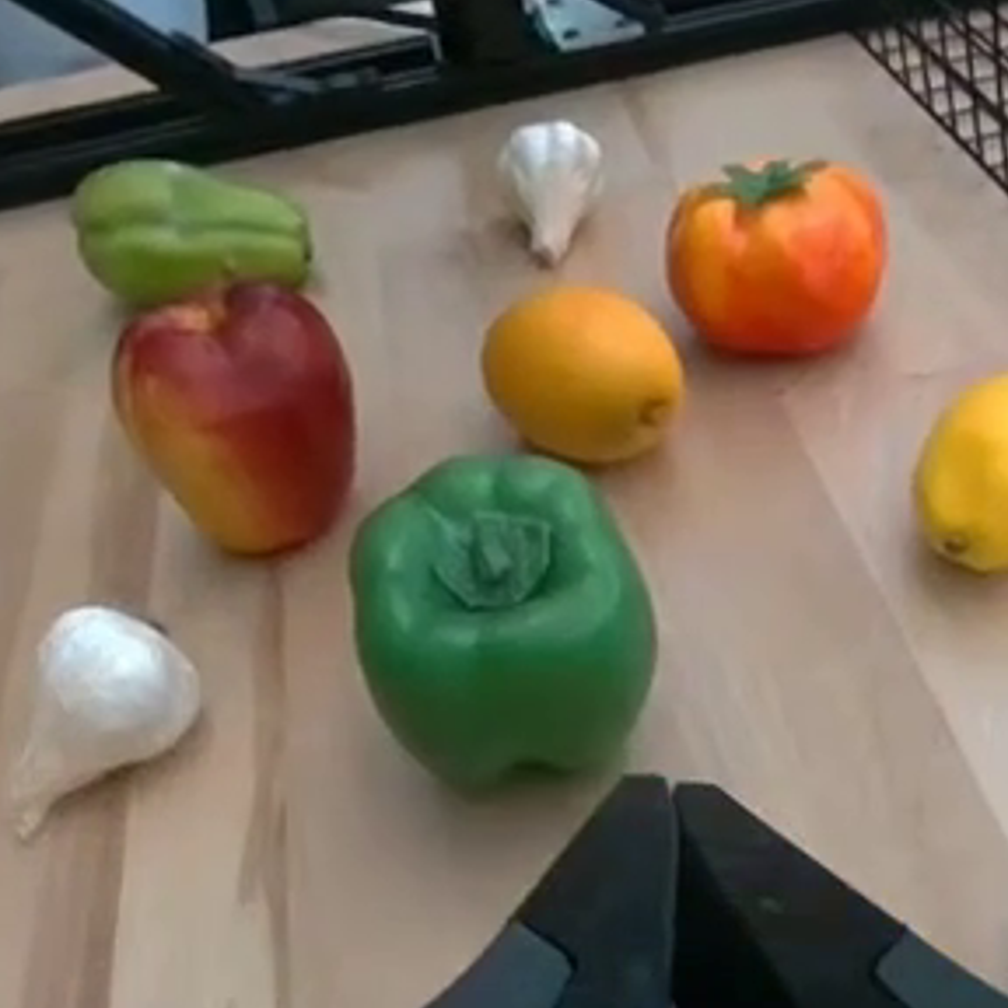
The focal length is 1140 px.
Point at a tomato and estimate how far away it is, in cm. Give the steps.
Position in the image: (782, 225)
Edge pixels: (670, 259), (883, 259)
Size in the image = 883 − 670 = 213 px
Real size ≈ 7.7 cm
Distance from the camera = focal length × real size ÷ size in the image = 1140 × 7.7 ÷ 213 = 41.2 cm
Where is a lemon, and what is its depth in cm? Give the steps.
Position in the image: (1006, 463)
Edge pixels: (1006, 376), (1006, 568)
Size in the image = 568 − 376 = 192 px
Real size ≈ 5.9 cm
Distance from the camera = focal length × real size ÷ size in the image = 1140 × 5.9 ÷ 192 = 35.0 cm
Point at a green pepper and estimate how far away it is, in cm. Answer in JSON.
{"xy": [509, 642], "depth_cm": 26.5}
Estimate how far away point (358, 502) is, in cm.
41.1
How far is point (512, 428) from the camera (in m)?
0.428
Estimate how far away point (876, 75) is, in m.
0.591
